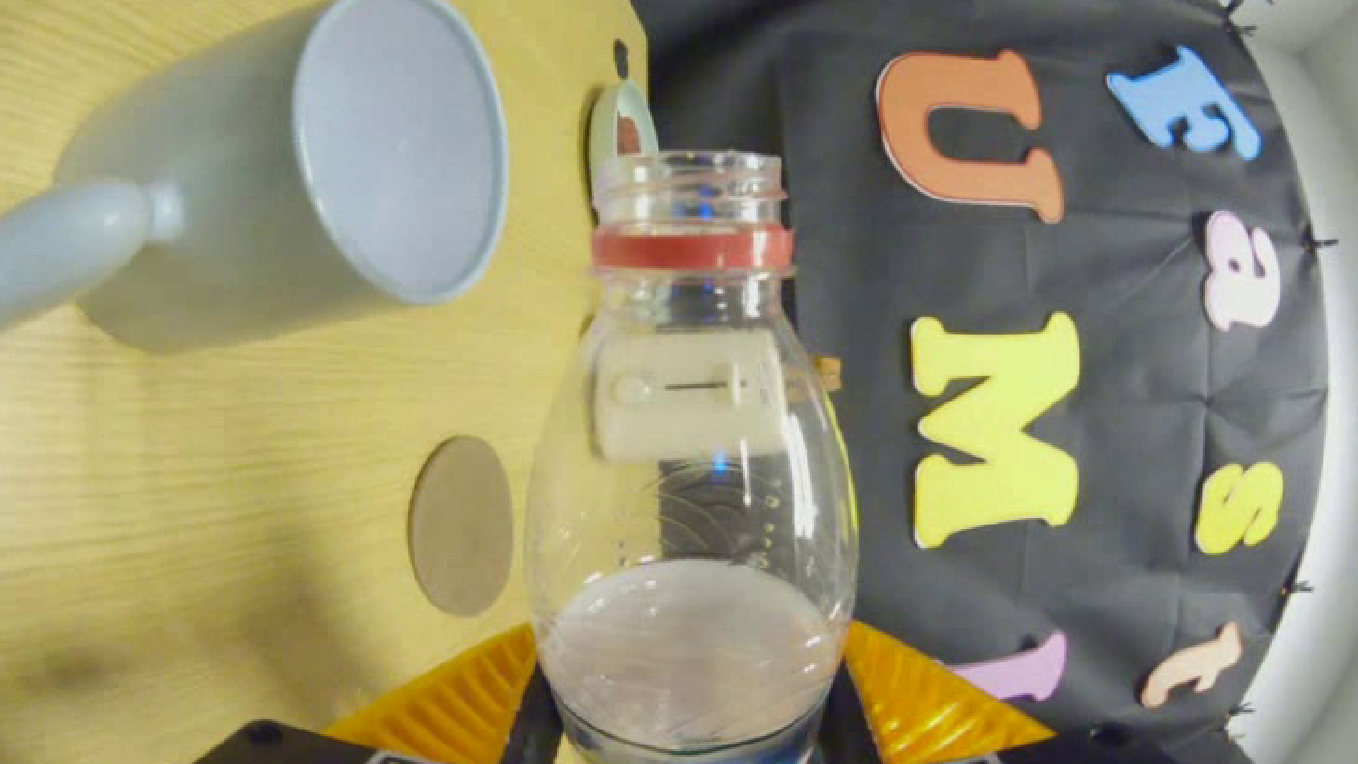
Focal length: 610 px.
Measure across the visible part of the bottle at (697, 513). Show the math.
Actual size: about 5.6 cm
Endpoints: (528, 513), (854, 513)
Apparent size = 854 - 528 = 326 px
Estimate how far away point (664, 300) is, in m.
0.094
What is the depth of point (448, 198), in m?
0.141
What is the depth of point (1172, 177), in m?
0.808
